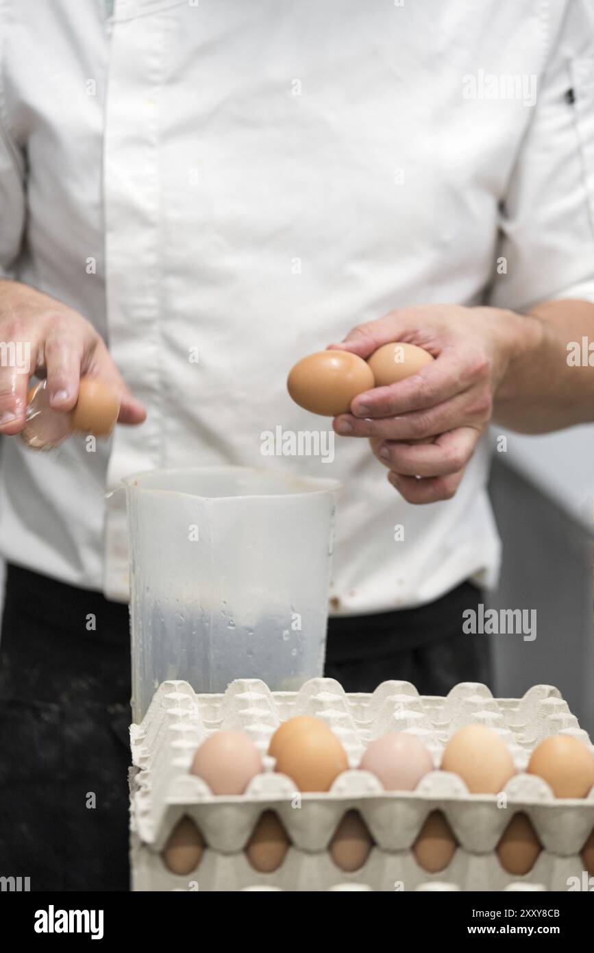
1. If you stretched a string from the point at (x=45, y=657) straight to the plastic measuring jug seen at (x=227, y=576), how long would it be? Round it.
1 foot
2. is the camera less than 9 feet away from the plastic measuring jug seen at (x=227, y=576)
yep
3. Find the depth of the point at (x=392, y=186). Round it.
4 feet
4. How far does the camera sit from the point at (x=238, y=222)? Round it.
4 feet
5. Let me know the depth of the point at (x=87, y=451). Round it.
4 feet
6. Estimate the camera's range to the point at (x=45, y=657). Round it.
4 feet
